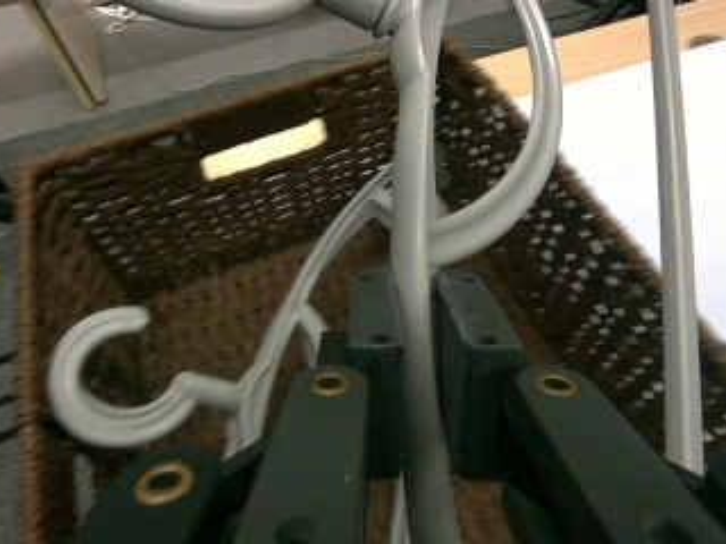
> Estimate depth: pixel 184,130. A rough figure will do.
I'd estimate 28 cm.
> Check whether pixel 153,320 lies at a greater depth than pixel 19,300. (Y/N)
Y
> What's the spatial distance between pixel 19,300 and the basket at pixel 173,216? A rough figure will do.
~12 cm
